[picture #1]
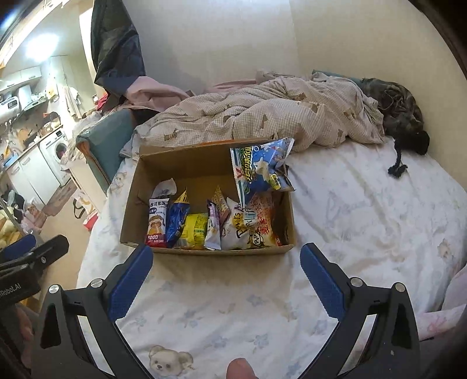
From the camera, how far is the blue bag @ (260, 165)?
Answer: 24.8 cm
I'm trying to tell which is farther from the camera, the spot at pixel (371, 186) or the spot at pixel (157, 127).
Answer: the spot at pixel (157, 127)
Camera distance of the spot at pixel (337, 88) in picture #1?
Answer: 52.0 cm
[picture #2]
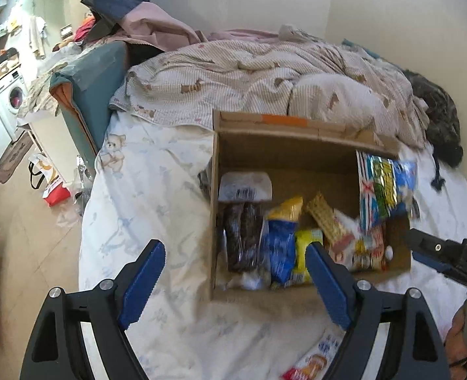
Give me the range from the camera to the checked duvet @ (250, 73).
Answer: 55.6 cm
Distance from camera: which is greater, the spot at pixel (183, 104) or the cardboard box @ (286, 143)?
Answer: the spot at pixel (183, 104)
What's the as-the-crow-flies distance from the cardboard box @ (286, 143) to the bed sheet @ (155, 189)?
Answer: 25.0 cm
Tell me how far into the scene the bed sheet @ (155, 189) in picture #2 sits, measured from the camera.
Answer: 36.0 cm
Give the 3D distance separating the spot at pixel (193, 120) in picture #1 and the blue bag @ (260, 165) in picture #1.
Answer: 60.3 cm
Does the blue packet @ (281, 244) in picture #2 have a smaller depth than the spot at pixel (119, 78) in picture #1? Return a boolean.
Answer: true
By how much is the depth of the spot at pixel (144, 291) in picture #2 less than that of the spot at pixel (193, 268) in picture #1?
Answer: 22.7 cm
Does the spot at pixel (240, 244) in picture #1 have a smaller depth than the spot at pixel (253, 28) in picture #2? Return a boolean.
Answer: true
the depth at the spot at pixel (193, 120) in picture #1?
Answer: 74.3 cm
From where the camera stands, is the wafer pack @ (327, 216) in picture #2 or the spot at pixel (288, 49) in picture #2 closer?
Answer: the wafer pack @ (327, 216) in picture #2
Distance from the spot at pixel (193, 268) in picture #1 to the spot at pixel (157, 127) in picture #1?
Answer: 67.7 cm
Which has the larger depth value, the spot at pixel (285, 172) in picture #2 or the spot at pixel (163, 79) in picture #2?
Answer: the spot at pixel (163, 79) in picture #2
